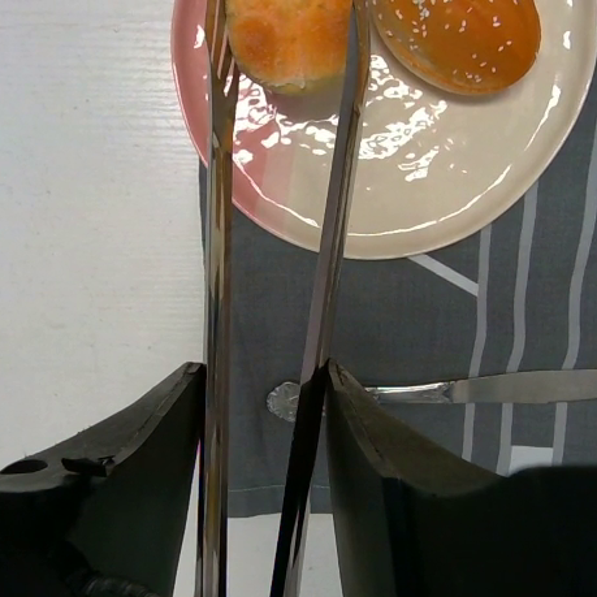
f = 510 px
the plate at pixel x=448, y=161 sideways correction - 9 cm to the right
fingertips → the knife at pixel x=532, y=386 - 21 cm
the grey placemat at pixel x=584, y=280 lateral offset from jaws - 17 cm to the right
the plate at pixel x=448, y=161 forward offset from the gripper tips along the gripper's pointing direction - 15 cm
